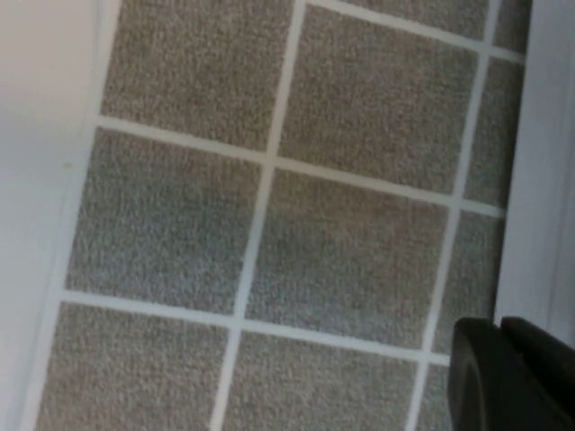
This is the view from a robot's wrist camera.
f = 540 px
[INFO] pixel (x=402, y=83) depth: 17.8 centimeters
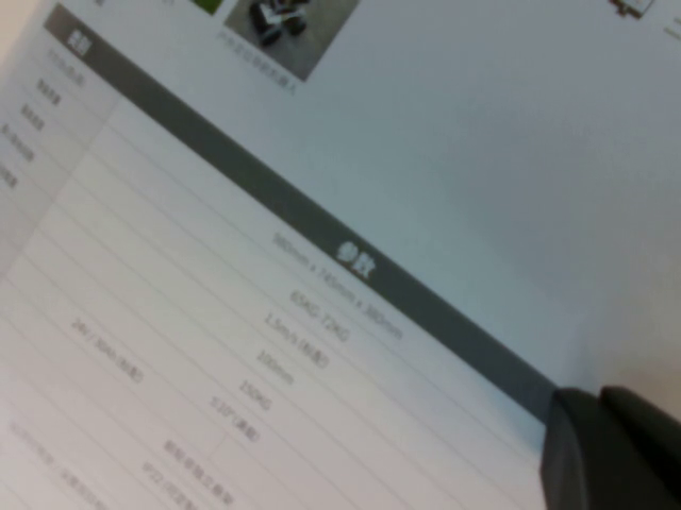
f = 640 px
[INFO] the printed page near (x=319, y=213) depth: 13.8 centimeters
